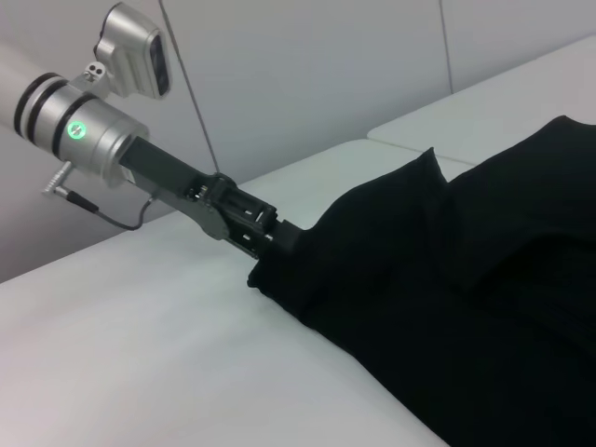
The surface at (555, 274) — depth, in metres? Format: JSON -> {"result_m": 0.385}
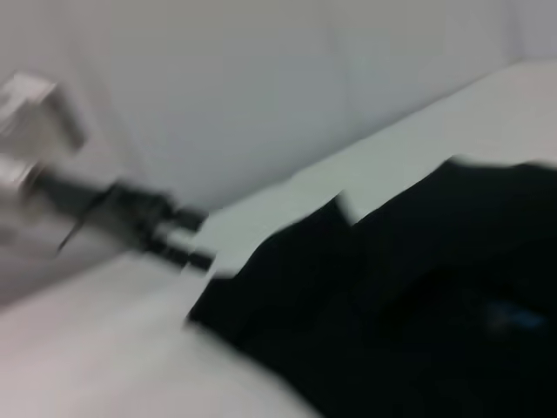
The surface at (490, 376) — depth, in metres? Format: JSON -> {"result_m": 0.337}
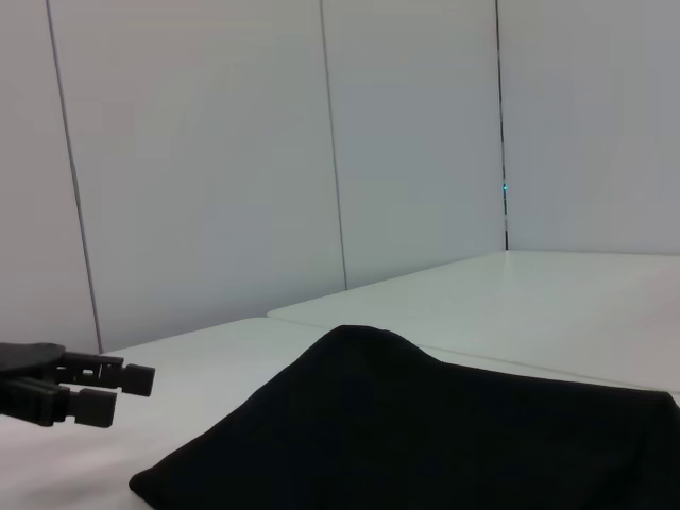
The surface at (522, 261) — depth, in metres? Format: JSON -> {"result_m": 1.104}
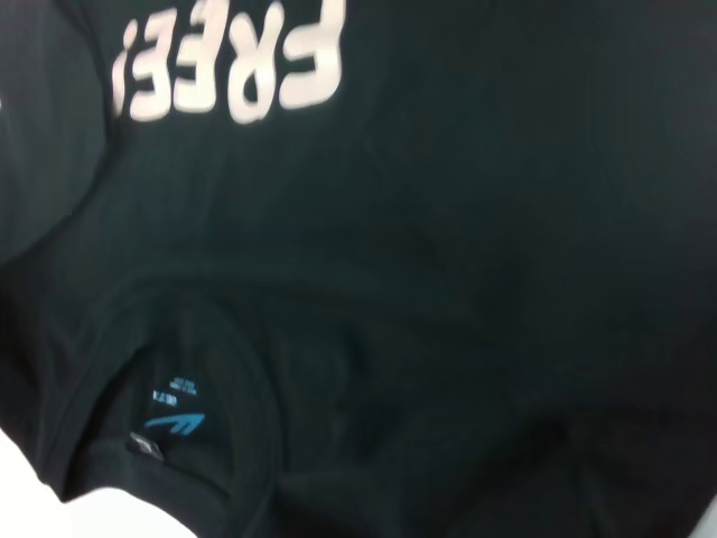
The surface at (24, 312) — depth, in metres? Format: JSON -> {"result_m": 0.421}
